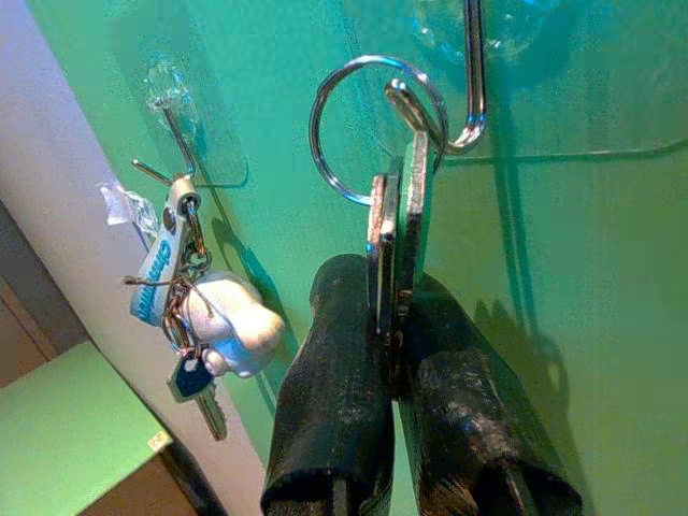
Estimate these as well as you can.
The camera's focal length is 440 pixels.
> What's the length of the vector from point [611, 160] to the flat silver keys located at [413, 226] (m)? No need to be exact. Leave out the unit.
0.03
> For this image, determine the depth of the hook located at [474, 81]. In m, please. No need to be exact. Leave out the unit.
0.07
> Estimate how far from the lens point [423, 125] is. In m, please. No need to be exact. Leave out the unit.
0.07
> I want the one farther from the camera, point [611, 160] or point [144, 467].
point [144, 467]
